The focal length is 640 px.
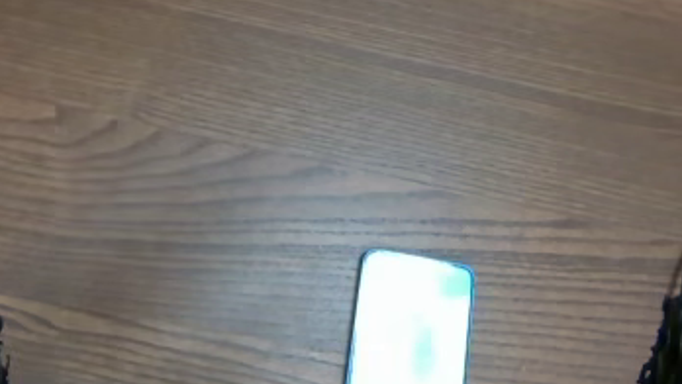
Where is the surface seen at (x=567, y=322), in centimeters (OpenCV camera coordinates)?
(15.2, 8.7, 44.9)

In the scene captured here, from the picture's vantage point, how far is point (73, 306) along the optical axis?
386 mm

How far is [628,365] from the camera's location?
45.0 cm

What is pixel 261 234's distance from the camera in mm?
419

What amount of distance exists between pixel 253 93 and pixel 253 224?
3.61 inches

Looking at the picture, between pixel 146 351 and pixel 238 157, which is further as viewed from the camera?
pixel 238 157

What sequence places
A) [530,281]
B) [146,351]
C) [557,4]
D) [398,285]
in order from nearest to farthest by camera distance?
1. [146,351]
2. [398,285]
3. [530,281]
4. [557,4]

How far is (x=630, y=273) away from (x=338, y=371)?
0.220 meters

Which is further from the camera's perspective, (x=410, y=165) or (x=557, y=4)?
(x=557, y=4)

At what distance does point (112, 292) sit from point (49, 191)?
77 mm

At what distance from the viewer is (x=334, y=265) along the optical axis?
1.391 ft

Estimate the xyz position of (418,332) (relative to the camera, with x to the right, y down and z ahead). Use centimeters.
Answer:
(4.8, 8.8, 41.9)

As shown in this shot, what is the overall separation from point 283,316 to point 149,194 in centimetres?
11.6

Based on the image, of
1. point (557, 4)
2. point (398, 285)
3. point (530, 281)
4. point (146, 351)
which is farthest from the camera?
point (557, 4)

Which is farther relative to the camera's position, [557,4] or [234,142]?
[557,4]

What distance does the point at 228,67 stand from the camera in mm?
438

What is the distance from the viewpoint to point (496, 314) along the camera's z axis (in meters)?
0.439

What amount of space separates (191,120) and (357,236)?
13.6 centimetres

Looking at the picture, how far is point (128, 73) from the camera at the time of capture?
42.3 centimetres

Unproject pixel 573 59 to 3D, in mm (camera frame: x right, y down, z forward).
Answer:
(179, -103, 495)

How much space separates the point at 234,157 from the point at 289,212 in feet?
0.171

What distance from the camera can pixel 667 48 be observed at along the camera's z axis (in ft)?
1.687

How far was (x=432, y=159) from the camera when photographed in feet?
1.490
